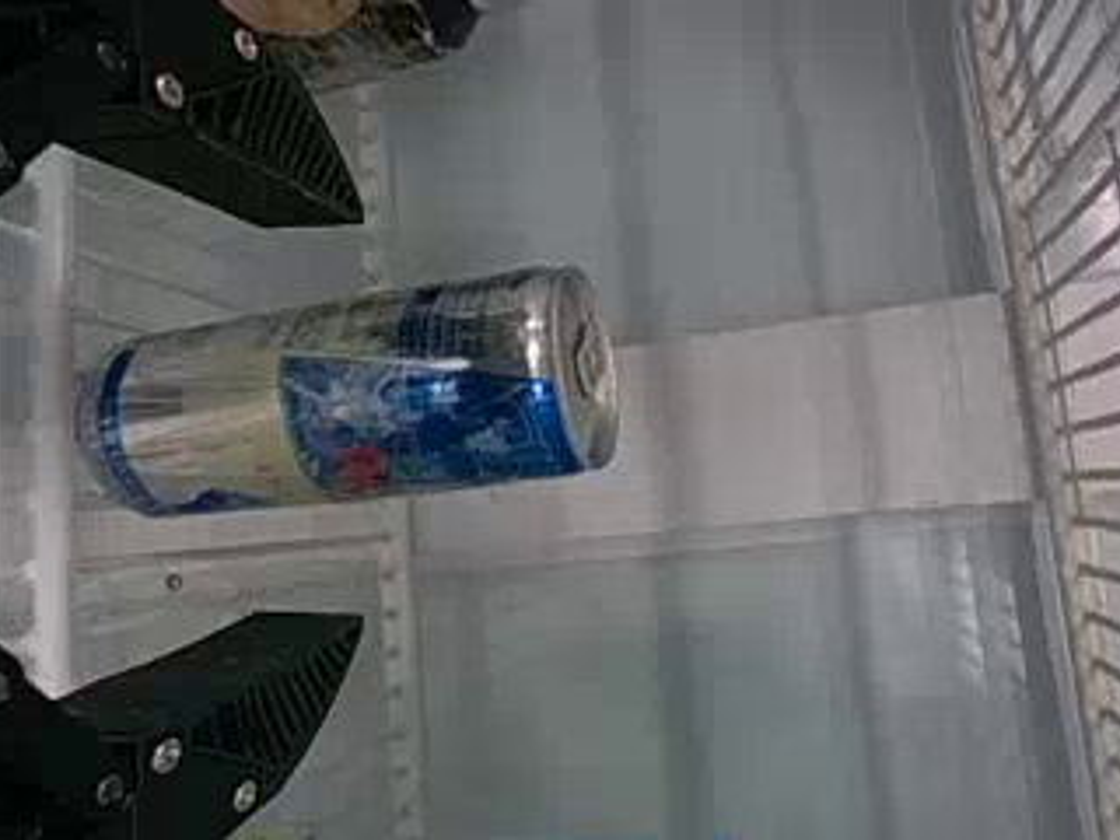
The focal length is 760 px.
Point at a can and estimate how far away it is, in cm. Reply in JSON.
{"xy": [428, 390], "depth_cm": 17.2}
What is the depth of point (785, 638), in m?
0.33
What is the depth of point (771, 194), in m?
0.34
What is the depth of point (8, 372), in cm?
18.5
